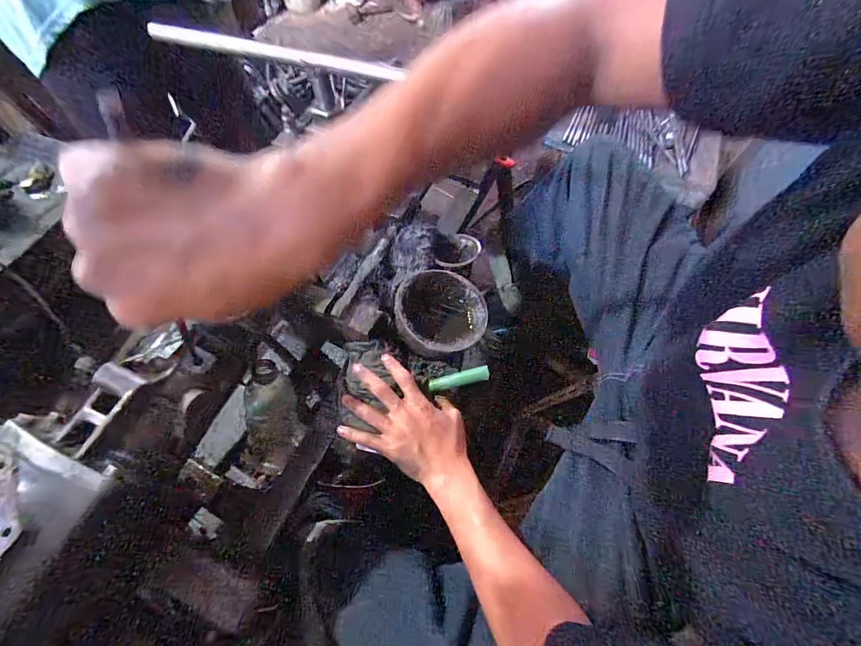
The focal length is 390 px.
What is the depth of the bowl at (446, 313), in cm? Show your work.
Opposite edges: (393, 312), (488, 312)
Physical size ≈ 13.9 cm
Size in pixels = 488 − 393 = 95 px
Distance = focal length × physical size / size in pixels = 390 × 13.9 / 95 = 57.1 cm
